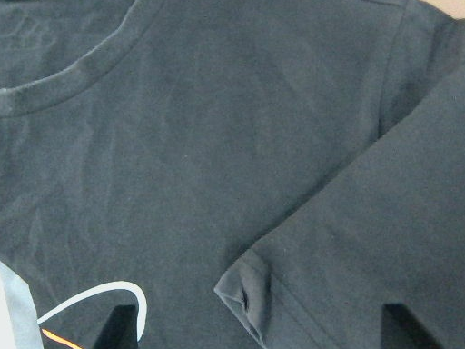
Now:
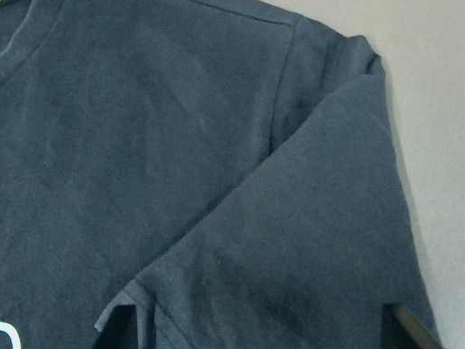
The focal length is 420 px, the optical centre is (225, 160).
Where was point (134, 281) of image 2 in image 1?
[251, 250]
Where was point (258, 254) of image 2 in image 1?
[372, 230]
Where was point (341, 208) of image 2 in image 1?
[457, 190]
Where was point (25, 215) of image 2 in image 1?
[145, 186]
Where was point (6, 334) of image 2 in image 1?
[133, 293]
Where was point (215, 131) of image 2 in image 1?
[324, 111]
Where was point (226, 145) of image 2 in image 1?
[335, 125]
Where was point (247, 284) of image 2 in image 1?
[362, 259]
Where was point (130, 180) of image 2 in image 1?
[242, 156]
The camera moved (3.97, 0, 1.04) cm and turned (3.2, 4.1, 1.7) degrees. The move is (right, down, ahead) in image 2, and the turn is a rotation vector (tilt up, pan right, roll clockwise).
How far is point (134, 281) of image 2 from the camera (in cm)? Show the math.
Match in image 1: (251, 250)
Lens distortion: small
Corrected for the turn = (251, 250) rotated by (-3.2, -4.1, -1.7) degrees = (224, 274)
Parallax in x = 224 - 134 = 90 px
Pixels from centre = 224 - 225 = -1 px
Depth = (focal length * move right - pixels from centre * move ahead) / parallax = (420 * 3.97 - (-1) * 1.04) / 90 = (1667.4 - (-1.04)) / 90 = 1668.44 / 90 = 18.5 cm
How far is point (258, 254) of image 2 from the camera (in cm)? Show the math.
Match in image 1: (372, 230)
Lens distortion: small
Corrected for the turn = (372, 230) rotated by (-3.2, -4.1, -1.7) degrees = (343, 249)
Parallax in x = 343 - 258 = 85 px
Pixels from centre = 343 - 225 = 118 px
Depth = (focal length * move right - pixels from centre * move ahead) / parallax = (420 * 3.97 - 118 * 1.04) / 85 = (1667.4 - 122.72) / 85 = 1544.68 / 85 = 18.2 cm
